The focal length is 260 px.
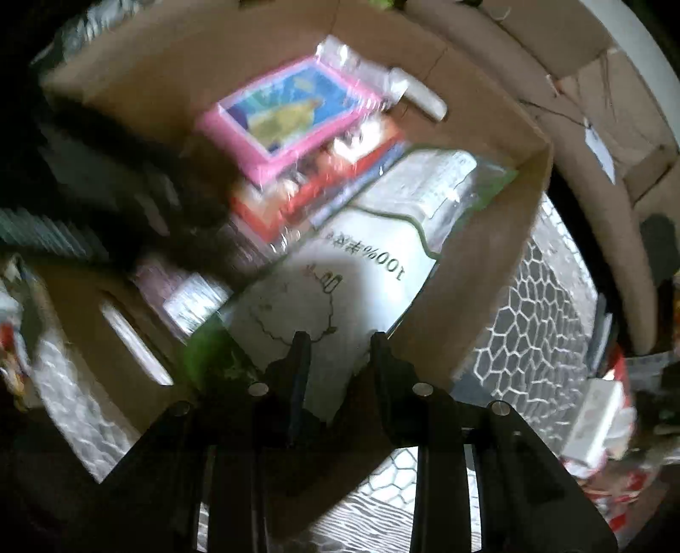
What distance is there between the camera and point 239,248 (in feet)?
0.676

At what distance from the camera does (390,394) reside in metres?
0.077

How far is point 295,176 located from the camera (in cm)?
21.8

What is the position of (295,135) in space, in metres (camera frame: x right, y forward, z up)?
(-0.037, 0.206, 0.125)

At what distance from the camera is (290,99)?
0.689 ft

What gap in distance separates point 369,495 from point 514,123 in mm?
412

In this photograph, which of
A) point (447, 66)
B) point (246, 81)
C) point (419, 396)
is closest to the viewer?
point (419, 396)

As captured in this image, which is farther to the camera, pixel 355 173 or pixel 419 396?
pixel 355 173

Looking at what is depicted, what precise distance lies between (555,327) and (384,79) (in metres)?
0.441

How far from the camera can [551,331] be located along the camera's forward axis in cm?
31.4

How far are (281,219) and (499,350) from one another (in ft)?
1.008

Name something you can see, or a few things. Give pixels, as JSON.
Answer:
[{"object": "white bag", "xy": [361, 272]}]

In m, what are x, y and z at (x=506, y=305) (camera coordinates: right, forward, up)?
(0.229, 0.300, -0.039)

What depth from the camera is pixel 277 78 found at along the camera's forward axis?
8.32 inches

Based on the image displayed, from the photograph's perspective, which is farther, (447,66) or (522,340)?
(522,340)

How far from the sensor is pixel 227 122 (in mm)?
195

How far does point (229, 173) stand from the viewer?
0.208 meters

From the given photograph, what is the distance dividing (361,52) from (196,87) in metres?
0.169
